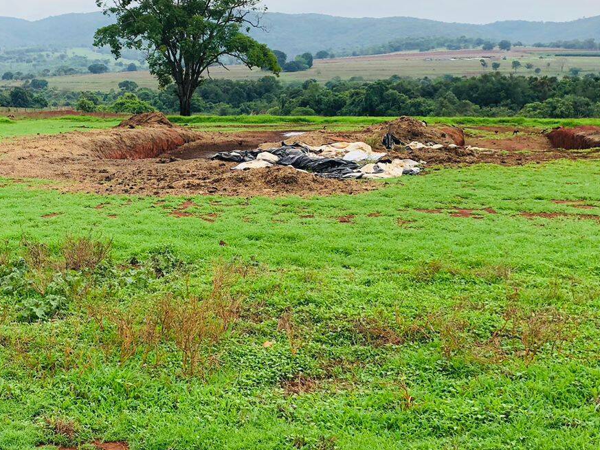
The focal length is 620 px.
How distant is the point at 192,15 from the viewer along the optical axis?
128ft

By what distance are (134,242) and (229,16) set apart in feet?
107

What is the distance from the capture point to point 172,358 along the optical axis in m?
6.36

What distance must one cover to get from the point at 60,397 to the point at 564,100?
56.7 metres

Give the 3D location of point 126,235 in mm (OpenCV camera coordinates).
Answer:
(-3155, 189, 10946)

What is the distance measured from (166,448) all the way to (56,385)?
151 cm

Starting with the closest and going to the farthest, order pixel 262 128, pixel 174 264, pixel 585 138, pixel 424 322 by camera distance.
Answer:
pixel 424 322 → pixel 174 264 → pixel 585 138 → pixel 262 128

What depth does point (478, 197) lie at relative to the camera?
15.7 metres

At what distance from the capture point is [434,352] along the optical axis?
6.69m

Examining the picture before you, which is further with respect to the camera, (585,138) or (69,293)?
(585,138)

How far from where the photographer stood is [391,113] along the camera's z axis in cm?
5459

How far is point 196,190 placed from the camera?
53.9 ft

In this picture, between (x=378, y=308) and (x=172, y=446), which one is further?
(x=378, y=308)

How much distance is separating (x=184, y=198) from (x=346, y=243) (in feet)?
18.8

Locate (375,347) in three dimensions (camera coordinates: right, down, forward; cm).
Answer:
(79, 132, 685)

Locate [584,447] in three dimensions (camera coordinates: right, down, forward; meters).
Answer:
(2.15, 1.71, 5.15)

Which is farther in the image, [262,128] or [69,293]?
[262,128]

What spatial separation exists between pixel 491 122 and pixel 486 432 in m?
34.5

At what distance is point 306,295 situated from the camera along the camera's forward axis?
8170mm

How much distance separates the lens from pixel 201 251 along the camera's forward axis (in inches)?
398

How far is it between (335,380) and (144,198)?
1017 centimetres

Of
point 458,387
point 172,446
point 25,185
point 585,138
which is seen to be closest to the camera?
point 172,446

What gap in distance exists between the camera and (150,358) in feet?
20.5
